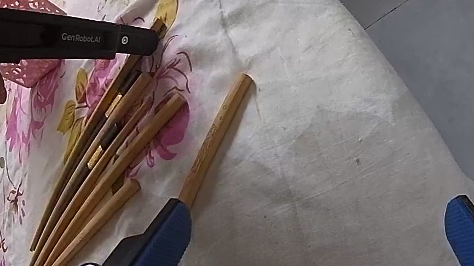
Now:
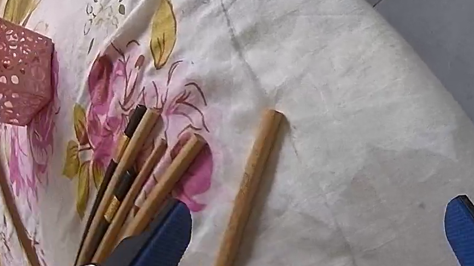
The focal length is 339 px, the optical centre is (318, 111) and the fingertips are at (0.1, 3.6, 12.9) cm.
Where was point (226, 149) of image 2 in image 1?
[202, 107]
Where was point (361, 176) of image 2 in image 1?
[308, 133]
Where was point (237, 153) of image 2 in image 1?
[210, 110]
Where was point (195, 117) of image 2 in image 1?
[180, 80]
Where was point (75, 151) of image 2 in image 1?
[72, 109]
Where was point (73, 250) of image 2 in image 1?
[52, 196]
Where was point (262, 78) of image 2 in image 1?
[240, 50]
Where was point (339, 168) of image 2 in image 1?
[290, 125]
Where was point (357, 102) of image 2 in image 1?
[313, 72]
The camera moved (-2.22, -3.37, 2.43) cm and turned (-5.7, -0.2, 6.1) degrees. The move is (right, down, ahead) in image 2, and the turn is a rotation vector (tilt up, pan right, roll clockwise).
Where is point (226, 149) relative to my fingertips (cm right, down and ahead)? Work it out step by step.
In image 1: (202, 107)
Lens distortion: small
With the camera's turn undone = (202, 107) rotated by (5.7, 0.2, -6.1) degrees = (201, 86)
Shift in y = 86 − 149 = -63 px
Pixels from centre = 86 − 111 = -25 px
Depth = (focal length × move down − pixels from centre × move ahead) / shift = (339 × (-3.37) − (-25) × 2.43) / (-63) = (-1142.43 − (-60.75)) / (-63) = -1081.68 / (-63) = 17.2 cm
Right of the camera ≈ -4.8 cm
Down from the camera ≈ 2.0 cm
Offset = (right, down, depth) − fingertips = (-4.8, 2.0, 17.2) − (0.1, 3.6, 12.9) = (-4.9, -1.6, 4.3) cm
If I closed now, would that point be between the fingertips? no
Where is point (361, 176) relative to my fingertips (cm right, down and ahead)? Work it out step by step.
In image 1: (308, 133)
Lens distortion: small
With the camera's turn undone = (308, 133) rotated by (5.7, 0.2, -6.1) degrees = (310, 100)
Shift in y = 100 − 176 = -76 px
Pixels from centre = 100 − 111 = -11 px
Depth = (focal length × move down − pixels from centre × move ahead) / shift = (339 × (-3.37) − (-11) × 2.43) / (-76) = (-1142.43 − (-26.73)) / (-76) = -1115.7 / (-76) = 14.7 cm
Right of the camera = (x − centre x) × depth / focal length = (361 − 318) × 14.7 / 339 = 1.9 cm
Down from the camera = (y − centre y) × depth / focal length = (176 − 111) × 14.7 / 339 = 2.8 cm
Offset = (right, down, depth) − fingertips = (1.9, 2.8, 14.7) − (0.1, 3.6, 12.9) = (1.8, -0.8, 1.8) cm
If I closed now, would that point be between the fingertips? no
